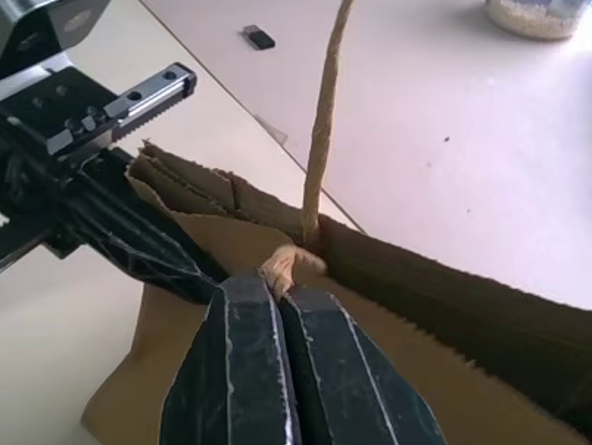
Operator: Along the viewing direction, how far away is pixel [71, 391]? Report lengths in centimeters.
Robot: 24.1 cm
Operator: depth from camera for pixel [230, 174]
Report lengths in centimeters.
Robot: 15.9 cm
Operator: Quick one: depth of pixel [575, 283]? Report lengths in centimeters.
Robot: 33.6 cm
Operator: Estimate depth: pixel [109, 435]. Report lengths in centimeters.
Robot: 22.3 cm
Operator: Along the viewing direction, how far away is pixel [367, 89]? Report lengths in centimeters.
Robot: 45.5 cm
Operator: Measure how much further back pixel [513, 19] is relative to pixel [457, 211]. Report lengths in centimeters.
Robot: 18.8 cm
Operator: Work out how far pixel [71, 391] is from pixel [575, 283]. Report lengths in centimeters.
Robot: 26.8 cm
